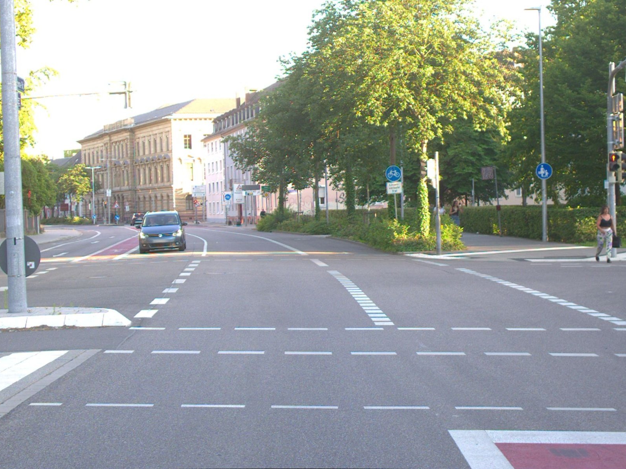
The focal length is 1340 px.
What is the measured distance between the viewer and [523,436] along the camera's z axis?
29.8 feet

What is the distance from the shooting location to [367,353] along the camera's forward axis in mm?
14257

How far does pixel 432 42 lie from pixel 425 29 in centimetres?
167

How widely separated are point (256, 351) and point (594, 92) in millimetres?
35672

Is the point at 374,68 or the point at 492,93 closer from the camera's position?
the point at 374,68

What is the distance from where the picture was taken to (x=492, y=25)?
46.4m

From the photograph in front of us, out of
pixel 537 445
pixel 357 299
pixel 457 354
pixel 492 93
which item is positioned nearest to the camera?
pixel 537 445

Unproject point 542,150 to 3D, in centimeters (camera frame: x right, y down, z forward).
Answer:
(962, -351, 5642)

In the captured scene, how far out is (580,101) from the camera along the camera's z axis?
1895 inches

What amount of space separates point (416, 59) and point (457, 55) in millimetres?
3943

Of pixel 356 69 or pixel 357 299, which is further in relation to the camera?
pixel 356 69

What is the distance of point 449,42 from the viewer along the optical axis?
1780 inches

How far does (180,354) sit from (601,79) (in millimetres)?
36774

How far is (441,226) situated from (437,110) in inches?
160

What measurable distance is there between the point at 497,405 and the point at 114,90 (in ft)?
113

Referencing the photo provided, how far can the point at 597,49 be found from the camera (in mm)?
49657

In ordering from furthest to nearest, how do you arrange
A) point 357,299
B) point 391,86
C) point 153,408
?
point 391,86
point 357,299
point 153,408

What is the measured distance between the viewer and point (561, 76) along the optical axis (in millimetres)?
49941

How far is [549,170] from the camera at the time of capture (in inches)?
1954

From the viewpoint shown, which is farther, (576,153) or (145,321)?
(576,153)

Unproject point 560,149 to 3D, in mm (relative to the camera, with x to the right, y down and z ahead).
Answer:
(9478, -3221, 51420)

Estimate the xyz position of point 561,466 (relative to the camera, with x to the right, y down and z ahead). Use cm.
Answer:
(147, 136, 797)

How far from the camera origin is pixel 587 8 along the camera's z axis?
186 feet
